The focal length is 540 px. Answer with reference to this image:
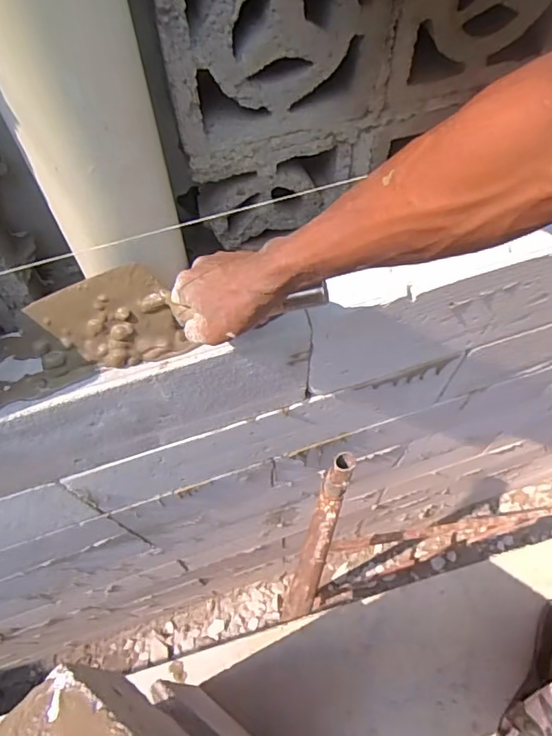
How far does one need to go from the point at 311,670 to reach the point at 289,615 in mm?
103

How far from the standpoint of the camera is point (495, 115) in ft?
0.868

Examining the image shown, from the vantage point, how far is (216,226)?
612 mm

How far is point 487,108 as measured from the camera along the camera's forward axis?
0.266 meters

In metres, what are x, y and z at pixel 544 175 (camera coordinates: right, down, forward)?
(0.134, -0.096, 0.267)

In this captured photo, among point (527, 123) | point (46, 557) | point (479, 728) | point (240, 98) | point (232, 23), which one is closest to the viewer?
point (527, 123)

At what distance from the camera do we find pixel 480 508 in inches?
82.72

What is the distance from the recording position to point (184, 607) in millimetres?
1993

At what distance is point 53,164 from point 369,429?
67.1 cm

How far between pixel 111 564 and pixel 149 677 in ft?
1.725

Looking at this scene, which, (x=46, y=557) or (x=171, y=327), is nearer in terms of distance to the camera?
(x=171, y=327)

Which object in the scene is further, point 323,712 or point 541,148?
point 323,712

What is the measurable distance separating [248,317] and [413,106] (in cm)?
30.9

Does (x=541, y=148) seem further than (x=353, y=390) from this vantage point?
No

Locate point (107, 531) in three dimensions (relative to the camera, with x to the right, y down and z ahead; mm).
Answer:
(-295, 286, 939)

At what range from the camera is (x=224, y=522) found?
1150mm

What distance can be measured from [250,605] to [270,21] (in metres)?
1.993

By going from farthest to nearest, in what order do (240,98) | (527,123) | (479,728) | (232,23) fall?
(479,728), (240,98), (232,23), (527,123)

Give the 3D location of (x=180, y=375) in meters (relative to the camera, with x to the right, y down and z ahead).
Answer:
(-0.099, 0.007, 0.555)

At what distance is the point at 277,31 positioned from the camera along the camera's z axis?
43.8 centimetres

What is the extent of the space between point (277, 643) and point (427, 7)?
28.52 inches

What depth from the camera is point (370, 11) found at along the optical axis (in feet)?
1.474

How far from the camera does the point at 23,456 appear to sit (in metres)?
0.596
